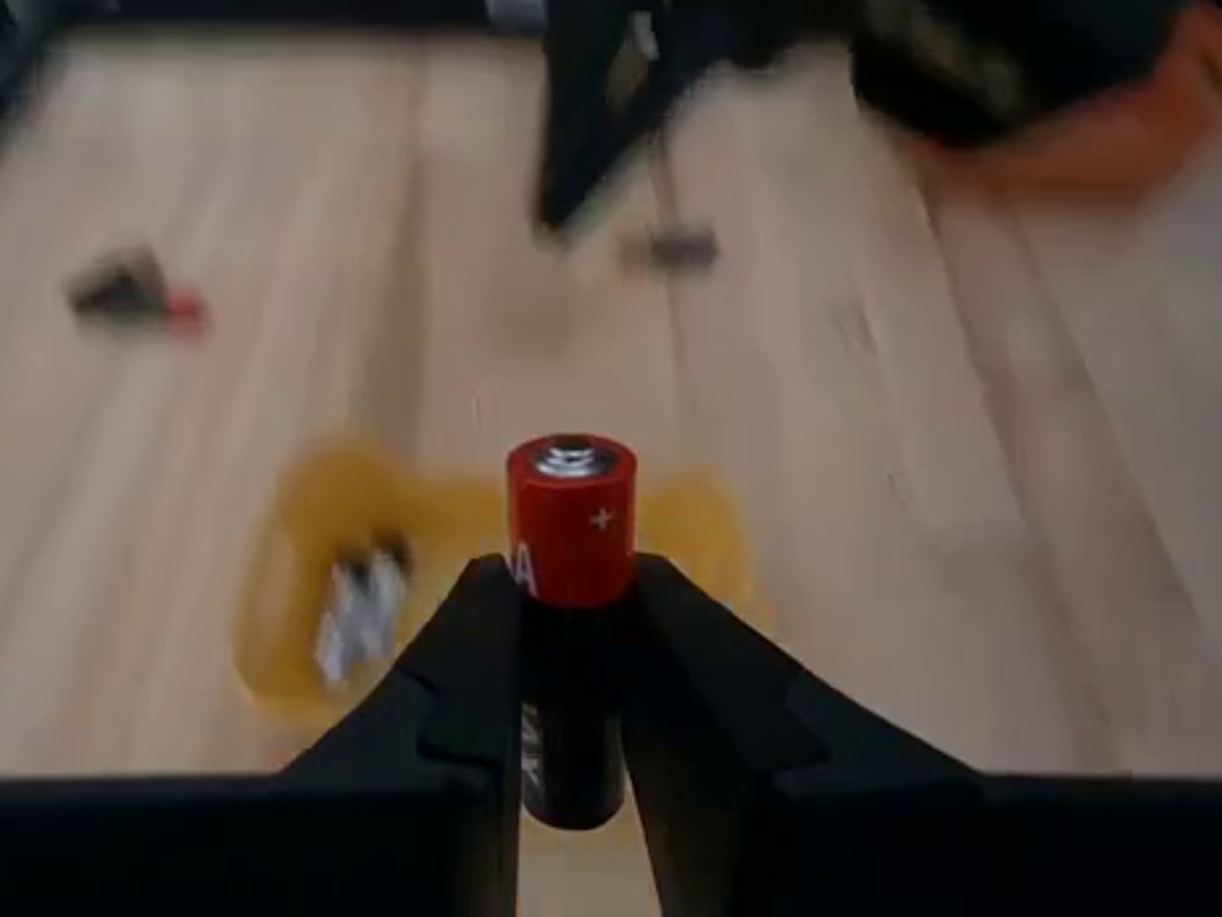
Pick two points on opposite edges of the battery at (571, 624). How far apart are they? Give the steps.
True size: about 4.5 cm
Opposite edges: (571, 436), (571, 826)
Size in the image = 826 - 436 = 390 px
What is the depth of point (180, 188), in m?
0.474
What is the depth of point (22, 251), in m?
0.446
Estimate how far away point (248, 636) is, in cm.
26.1
